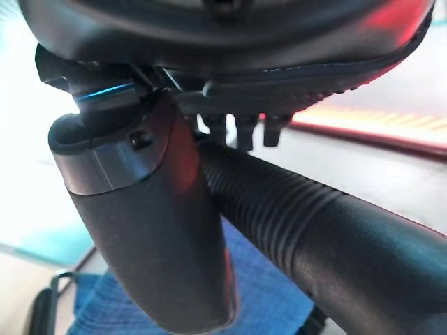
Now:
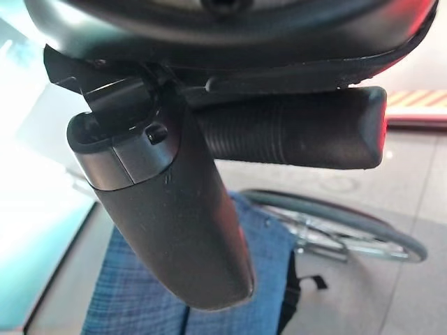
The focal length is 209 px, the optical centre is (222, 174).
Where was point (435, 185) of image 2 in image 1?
out of view
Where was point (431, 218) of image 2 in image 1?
out of view
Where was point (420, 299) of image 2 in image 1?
out of view
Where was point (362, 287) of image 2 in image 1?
out of view
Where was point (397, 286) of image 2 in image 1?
out of view
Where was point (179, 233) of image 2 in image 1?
moved
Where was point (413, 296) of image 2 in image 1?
out of view
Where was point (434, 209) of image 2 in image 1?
out of view
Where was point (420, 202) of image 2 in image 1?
out of view
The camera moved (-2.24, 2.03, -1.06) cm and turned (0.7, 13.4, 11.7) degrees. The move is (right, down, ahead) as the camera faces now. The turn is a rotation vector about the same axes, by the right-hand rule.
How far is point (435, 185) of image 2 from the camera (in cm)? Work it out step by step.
In image 1: out of view, so can't triangulate
Depth ≈ 58.4 cm
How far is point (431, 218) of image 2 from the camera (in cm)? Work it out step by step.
In image 1: out of view, so can't triangulate
Depth ≈ 56.2 cm
